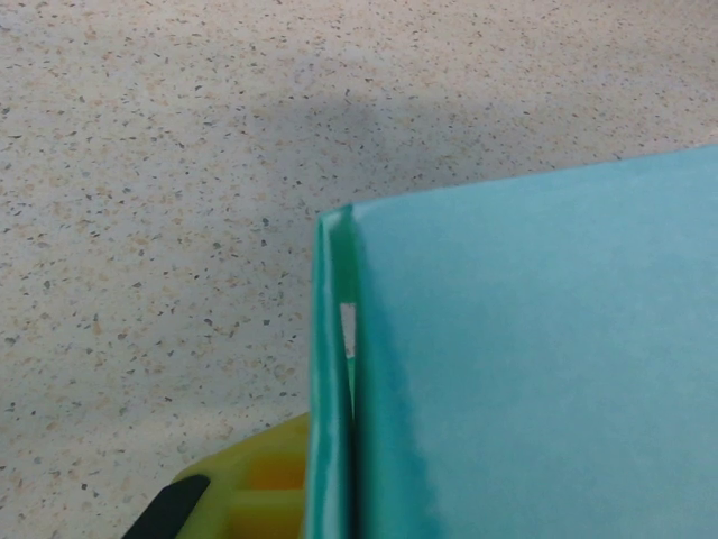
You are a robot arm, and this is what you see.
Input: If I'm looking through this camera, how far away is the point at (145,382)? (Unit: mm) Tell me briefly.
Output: The estimated depth of the point at (145,382) from the camera is 182 mm.
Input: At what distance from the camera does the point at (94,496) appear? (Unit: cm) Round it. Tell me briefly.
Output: From the lens, the point at (94,496) is about 16 cm away.
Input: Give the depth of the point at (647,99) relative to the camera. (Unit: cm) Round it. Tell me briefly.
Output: The point at (647,99) has a depth from the camera of 33 cm.
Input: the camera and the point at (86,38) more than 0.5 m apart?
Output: no
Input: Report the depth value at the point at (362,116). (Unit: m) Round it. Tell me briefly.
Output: Seen from the camera, the point at (362,116) lies at a depth of 0.26 m.
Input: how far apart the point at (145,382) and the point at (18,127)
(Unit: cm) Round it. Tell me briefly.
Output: Straight-line distance, the point at (145,382) to the point at (18,127): 14 cm.
